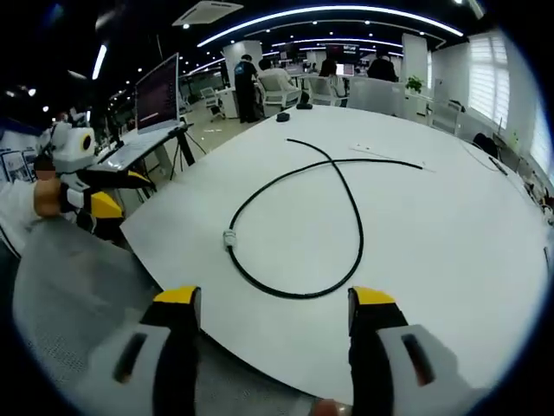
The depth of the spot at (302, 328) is 18.9 cm.
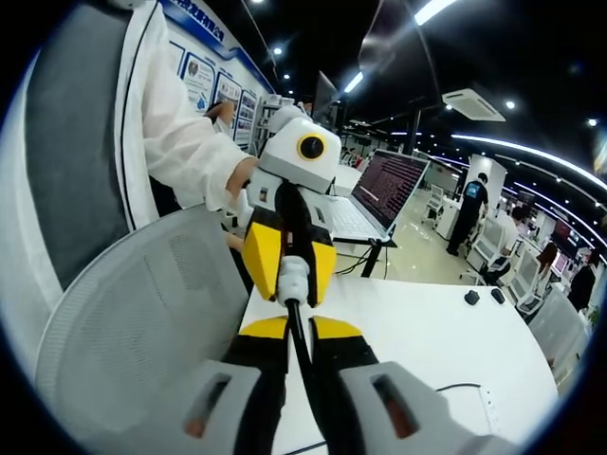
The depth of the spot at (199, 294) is 29.6 cm.
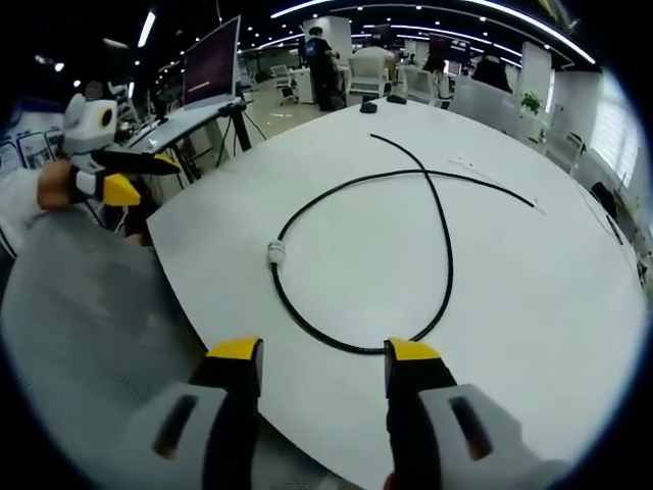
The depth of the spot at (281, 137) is 55.2 cm.
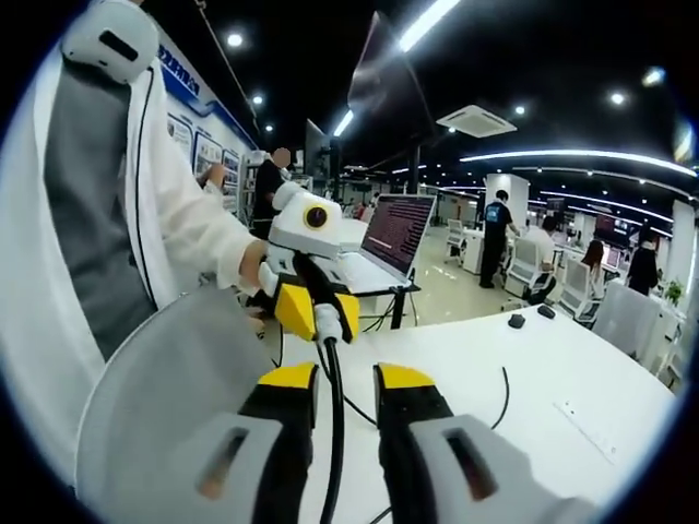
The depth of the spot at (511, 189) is 470.2 cm.
